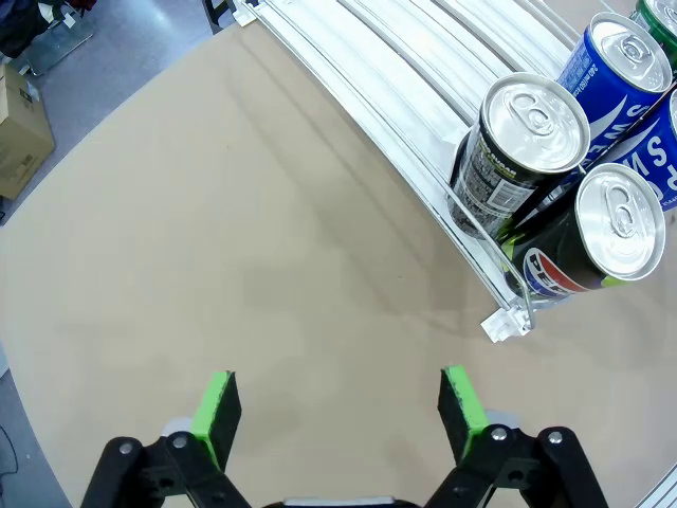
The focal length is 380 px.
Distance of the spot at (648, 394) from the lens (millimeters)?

221 millimeters

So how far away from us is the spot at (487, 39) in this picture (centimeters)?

28.6 centimeters

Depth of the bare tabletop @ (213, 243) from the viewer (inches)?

11.1 inches

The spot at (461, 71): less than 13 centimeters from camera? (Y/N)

N

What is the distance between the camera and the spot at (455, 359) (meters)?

0.248 meters

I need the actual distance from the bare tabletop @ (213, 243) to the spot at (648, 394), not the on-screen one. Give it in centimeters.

37.5 centimeters

